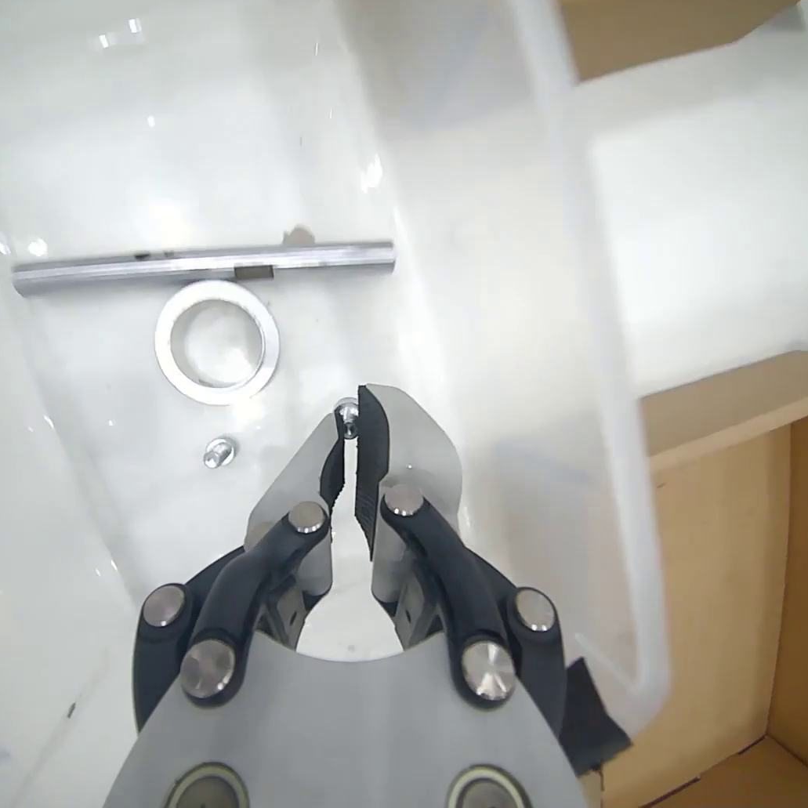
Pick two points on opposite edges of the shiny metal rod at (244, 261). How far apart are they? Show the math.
Physical size ≈ 16.1 cm
Endpoints: (13, 279), (394, 250)
Apparent size = √((394 − 13)² + (279 − 250)²) = 382 px
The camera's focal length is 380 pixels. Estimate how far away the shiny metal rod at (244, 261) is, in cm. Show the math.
Depth = focal length × physical size / apparent size = 380 × 16.1 / 382 = 16.0 cm
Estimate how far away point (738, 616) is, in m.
0.24
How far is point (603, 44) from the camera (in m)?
0.14
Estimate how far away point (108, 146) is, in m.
0.15
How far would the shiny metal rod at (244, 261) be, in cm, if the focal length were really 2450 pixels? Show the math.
Depth = focal length × physical size / apparent size = 2450 × 16.1 / 382 = 103.3 cm
